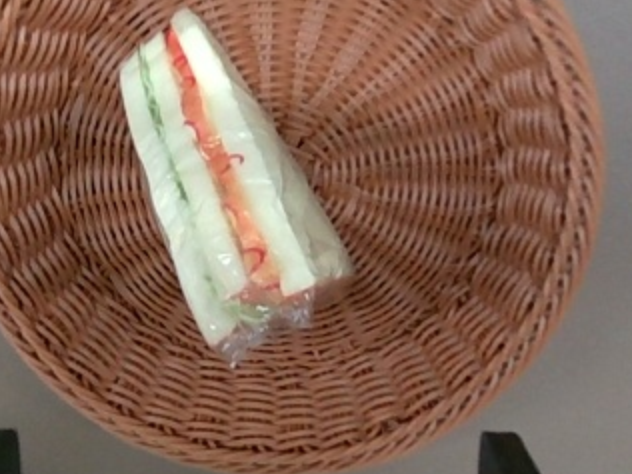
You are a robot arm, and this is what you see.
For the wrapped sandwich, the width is 5.6 centimetres.
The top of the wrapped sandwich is 13.0 centimetres above the table.
